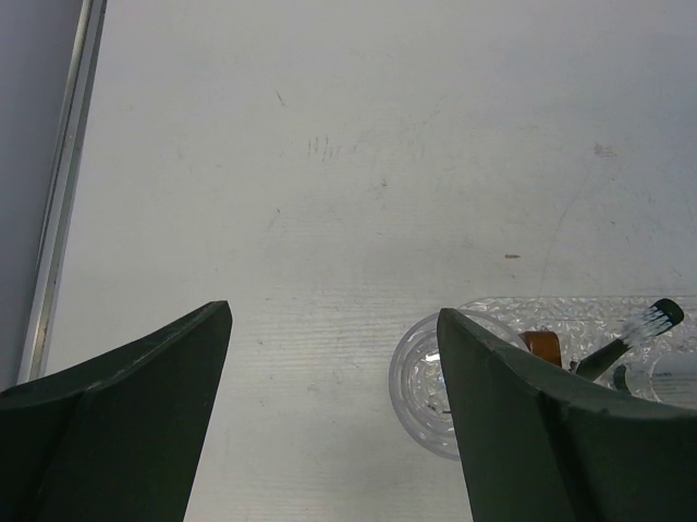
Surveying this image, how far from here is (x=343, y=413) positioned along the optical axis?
1.080ft

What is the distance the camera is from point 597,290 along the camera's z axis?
0.34 metres

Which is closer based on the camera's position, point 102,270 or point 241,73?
point 102,270

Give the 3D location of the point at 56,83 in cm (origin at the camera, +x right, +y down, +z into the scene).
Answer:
(-31.5, -19.9, 45.9)

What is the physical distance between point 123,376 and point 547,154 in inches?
15.10

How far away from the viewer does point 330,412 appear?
0.33 meters

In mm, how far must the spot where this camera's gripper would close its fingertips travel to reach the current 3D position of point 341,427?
207

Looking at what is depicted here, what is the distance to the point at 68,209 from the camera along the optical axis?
417mm

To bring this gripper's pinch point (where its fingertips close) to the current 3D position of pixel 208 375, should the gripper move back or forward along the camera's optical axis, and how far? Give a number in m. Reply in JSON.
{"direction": "back", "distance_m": 0.021}

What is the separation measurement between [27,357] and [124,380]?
39.3cm

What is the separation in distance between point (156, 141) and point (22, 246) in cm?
16.8

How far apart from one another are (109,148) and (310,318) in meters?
0.26

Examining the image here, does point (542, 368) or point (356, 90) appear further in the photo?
point (356, 90)

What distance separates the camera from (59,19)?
18.47 inches

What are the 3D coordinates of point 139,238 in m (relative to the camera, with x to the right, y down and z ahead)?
(-0.184, -0.024, 0.381)

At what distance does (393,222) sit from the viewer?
367mm

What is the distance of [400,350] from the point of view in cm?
25.0

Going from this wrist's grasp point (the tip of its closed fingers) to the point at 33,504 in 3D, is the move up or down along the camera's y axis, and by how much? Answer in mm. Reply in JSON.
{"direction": "down", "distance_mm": 19}

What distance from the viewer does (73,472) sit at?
6.8 cm

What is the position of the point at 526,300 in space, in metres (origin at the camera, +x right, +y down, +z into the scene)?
(0.144, 0.028, 0.341)

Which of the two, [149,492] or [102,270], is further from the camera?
[102,270]

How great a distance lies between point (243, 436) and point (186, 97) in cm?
31.9

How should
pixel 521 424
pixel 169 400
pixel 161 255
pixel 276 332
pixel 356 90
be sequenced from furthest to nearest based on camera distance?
pixel 356 90 → pixel 161 255 → pixel 276 332 → pixel 169 400 → pixel 521 424

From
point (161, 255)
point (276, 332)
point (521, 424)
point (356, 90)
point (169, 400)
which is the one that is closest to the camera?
point (521, 424)

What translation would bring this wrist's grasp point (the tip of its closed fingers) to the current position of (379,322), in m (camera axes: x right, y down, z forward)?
(0.032, 0.028, 0.196)

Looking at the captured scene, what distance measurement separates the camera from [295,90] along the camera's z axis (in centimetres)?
40.9

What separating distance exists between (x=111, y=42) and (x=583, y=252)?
1.644 ft
